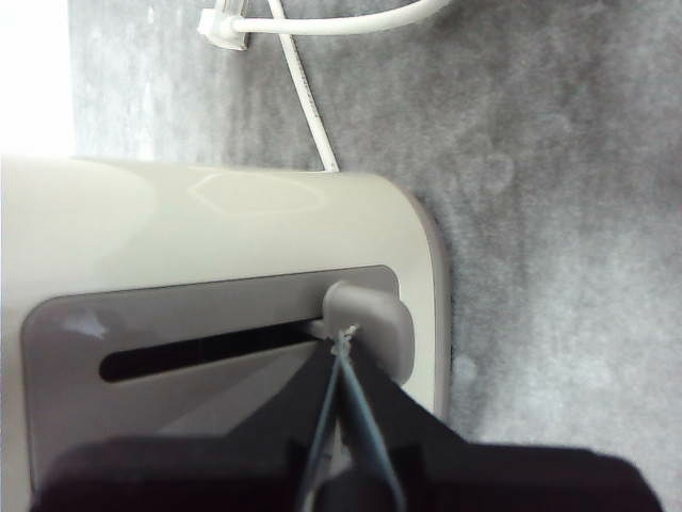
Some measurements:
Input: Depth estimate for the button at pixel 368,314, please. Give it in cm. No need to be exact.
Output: 13 cm
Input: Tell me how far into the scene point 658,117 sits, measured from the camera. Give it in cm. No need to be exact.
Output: 14 cm
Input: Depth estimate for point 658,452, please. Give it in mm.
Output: 145 mm
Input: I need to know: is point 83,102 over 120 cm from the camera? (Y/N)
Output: N
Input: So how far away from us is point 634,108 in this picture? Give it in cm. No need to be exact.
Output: 14 cm
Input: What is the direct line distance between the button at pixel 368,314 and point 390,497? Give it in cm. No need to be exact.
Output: 6 cm
